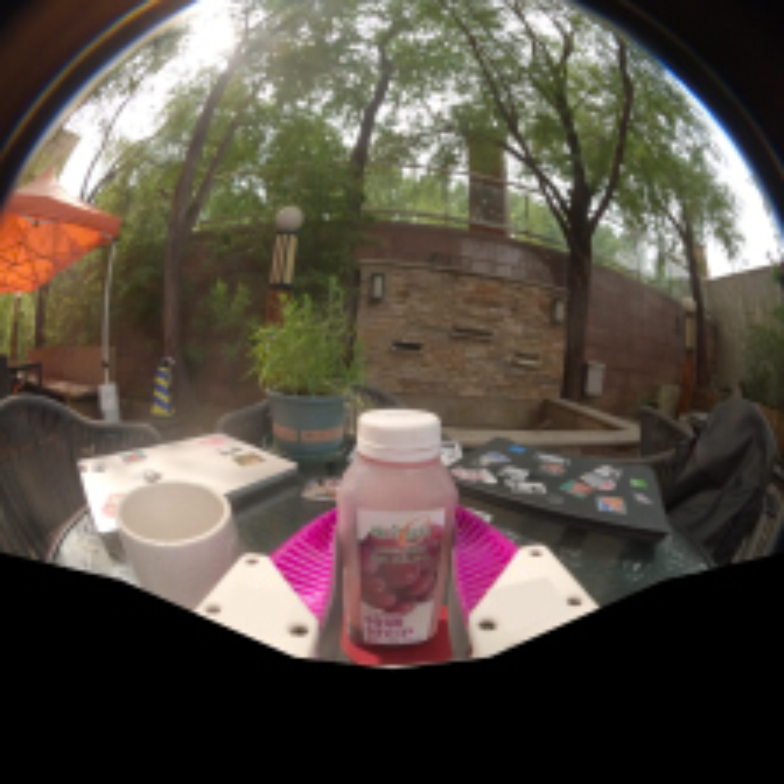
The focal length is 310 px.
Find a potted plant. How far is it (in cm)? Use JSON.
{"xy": [306, 369], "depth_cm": 46.8}
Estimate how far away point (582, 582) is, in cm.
20.0
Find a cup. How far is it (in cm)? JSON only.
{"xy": [173, 523], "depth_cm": 16.1}
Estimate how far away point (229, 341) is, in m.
2.690
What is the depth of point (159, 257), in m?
2.380
